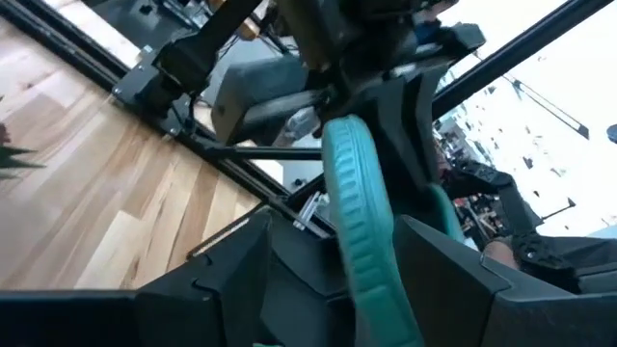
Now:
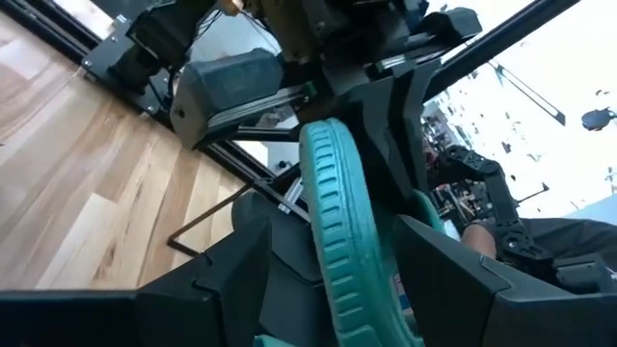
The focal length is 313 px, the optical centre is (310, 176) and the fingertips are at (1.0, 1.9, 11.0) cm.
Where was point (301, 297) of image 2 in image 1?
[314, 312]
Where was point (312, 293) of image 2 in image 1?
[326, 309]
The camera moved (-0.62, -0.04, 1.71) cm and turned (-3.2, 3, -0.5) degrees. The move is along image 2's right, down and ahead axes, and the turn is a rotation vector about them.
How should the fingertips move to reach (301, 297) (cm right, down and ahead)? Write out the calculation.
Same point in image 1: (314, 312)
Lens distortion: small
Corrected for the turn = (314, 312) rotated by (3.2, -3, 0.5) degrees = (297, 292)
Parallax in y = 292 - 297 = -5 px, too small to triangulate
Depth: about 33.4 cm
Right of the camera = (x - centre x) * depth / focal length = (301 - 310) * 33.4 / 313 = -1.0 cm
Down from the camera = (y - centre y) * depth / focal length = (297 - 176) * 33.4 / 313 = 12.9 cm
From the fingertips = (right, down, depth) - fingertips = (-1.0, 12.9, 33.4) - (1.0, 1.9, 11.0) = (-2.0, 11.0, 22.4) cm
Between the fingers? no
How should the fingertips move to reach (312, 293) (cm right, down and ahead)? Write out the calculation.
Same point in image 1: (326, 309)
Lens distortion: small
Corrected for the turn = (326, 309) rotated by (3.2, -3, 0.5) degrees = (308, 289)
Parallax in x = 308 - 312 = -4 px, too small to triangulate
Depth: about 35.4 cm
Right of the camera = (x - centre x) * depth / focal length = (312 - 310) * 35.4 / 313 = 0.2 cm
Down from the camera = (y - centre y) * depth / focal length = (293 - 176) * 35.4 / 313 = 13.2 cm
From the fingertips = (right, down, depth) - fingertips = (0.2, 13.2, 35.4) - (1.0, 1.9, 11.0) = (-0.8, 11.3, 24.4) cm
Between the fingers? no
